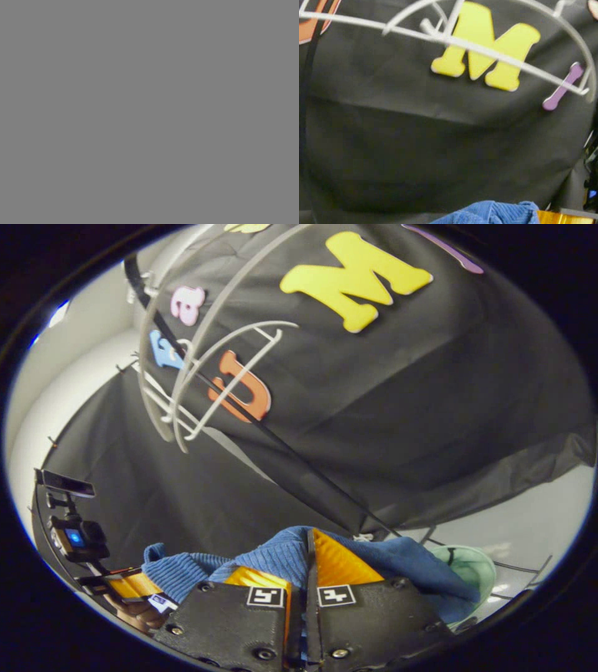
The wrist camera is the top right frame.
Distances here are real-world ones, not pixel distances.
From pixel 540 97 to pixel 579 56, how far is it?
0.304 metres

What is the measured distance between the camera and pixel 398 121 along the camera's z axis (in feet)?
2.137

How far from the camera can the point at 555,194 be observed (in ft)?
3.003

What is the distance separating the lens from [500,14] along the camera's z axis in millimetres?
615

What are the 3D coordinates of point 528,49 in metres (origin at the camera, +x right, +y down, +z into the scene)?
(0.281, -0.264, 0.685)

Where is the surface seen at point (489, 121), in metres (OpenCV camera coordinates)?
(0.150, 0.041, 0.752)

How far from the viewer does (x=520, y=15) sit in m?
0.634

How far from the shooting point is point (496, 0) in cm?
59.5

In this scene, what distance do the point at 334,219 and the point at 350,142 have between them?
0.445 m

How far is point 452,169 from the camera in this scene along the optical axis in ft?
2.527

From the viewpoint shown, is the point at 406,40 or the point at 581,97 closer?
the point at 406,40

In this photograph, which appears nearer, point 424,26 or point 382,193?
point 424,26

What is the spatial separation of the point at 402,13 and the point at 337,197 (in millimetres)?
771

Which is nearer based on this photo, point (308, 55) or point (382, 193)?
point (308, 55)

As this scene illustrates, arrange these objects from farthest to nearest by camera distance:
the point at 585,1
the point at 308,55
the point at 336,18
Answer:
the point at 585,1 > the point at 336,18 > the point at 308,55

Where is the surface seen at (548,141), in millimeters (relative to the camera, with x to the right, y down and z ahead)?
(456, 145, 866)

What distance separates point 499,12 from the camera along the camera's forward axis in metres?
0.612

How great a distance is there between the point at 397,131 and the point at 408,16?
40.9 centimetres

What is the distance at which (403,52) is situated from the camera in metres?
0.592

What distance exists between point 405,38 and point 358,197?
663 mm

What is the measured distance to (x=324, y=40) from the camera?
51.1cm

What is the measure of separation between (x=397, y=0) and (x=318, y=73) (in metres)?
0.334

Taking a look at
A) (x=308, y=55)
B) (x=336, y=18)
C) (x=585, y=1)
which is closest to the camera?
(x=308, y=55)
